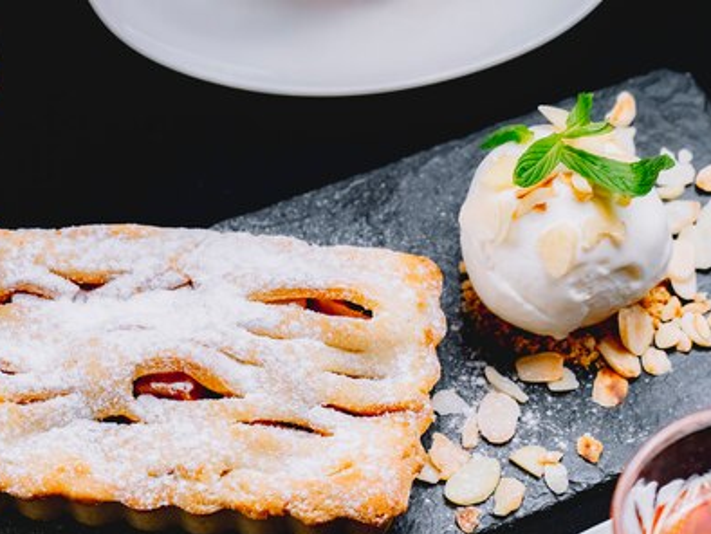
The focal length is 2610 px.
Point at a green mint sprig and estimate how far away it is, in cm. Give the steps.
Position in the image: (578, 157)
Endpoints: (488, 136), (668, 168)
Span in pixels = √((668 − 488)² + (168 − 136)²) = 183 px
True span ≈ 4.5 cm
Distance = focal length × true span / span in pixels = 2610 × 4.5 / 183 = 64.2 cm
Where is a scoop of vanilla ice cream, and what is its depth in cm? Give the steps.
Position in the image: (560, 248)
Endpoints: (461, 231), (668, 264)
Span in pixels = √((668 − 461)² + (264 − 231)²) = 210 px
True span ≈ 5.2 cm
Distance = focal length × true span / span in pixels = 2610 × 5.2 / 210 = 64.6 cm
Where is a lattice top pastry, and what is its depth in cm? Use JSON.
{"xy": [172, 370], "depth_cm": 64.7}
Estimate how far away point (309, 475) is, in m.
0.628
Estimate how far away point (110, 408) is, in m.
0.645
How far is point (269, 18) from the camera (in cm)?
72.4
